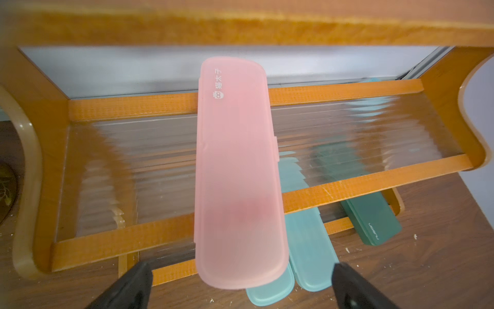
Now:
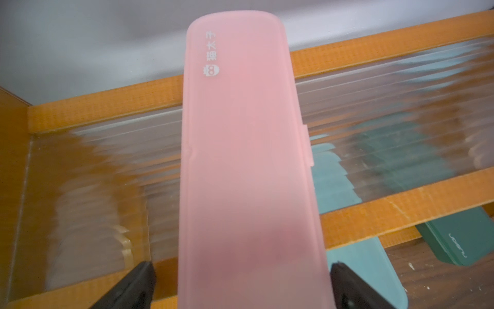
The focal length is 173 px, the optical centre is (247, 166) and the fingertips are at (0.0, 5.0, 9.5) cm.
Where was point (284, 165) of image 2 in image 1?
[262, 159]
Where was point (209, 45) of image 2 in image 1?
[217, 78]
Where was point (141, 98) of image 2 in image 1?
[162, 105]
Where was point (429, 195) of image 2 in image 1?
[344, 185]
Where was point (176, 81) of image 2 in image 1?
[189, 97]
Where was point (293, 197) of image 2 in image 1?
[267, 177]
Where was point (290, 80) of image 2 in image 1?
[267, 106]
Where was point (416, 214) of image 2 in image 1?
[337, 195]
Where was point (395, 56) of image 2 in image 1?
[334, 100]
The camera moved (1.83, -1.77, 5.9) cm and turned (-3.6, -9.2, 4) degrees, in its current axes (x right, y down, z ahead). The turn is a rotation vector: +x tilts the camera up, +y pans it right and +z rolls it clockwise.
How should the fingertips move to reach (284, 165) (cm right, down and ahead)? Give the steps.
Same point in image 1: (262, 159)
Lens distortion: small
Without the rotation = (262, 159) rotated by (3.6, 9.2, -4) degrees = (290, 146)
Parallax in y = 146 − 165 = -19 px
Pixels from centre = 146 − 166 = -20 px
Depth = (focal length × move down − pixels from centre × move ahead) ÷ parallax = (173 × (-1.77) − (-20) × 5.9) ÷ (-19) = (-306.21 − (-118)) ÷ (-19) = -188.21 ÷ (-19) = 9.9 cm
Right of the camera = (x − centre x) × depth ÷ focal length = (284 − 247) × 9.9 ÷ 173 = 2.1 cm
Down from the camera = (y − centre y) × depth ÷ focal length = (165 − 166) × 9.9 ÷ 173 = -0.1 cm
From the fingertips = (right, down, depth) − fingertips = (2.1, -0.1, 9.9) − (0.0, 5.0, 9.5) = (2.1, -5.1, 0.4) cm
Between the fingers? no
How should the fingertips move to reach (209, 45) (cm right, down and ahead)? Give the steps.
Same point in image 1: (217, 78)
Lens distortion: small
Without the rotation = (217, 78) rotated by (3.6, 9.2, -4) degrees = (238, 67)
Parallax in x = 238 − 209 = 29 px
Pixels from centre = 238 − 247 = -9 px
Depth = (focal length × move right − pixels from centre × move ahead) ÷ parallax = (173 × 1.83 − (-9) × 5.9) ÷ 29 = (316.59 − (-53.1)) ÷ 29 = 369.69 ÷ 29 = 12.7 cm
Right of the camera ≈ -2.8 cm
Down from the camera ≈ -8.2 cm
From the fingertips = (right, down, depth) − fingertips = (-2.8, -8.2, 12.7) − (0.0, 5.0, 9.5) = (-2.8, -13.2, 3.2) cm
Between the fingers? no
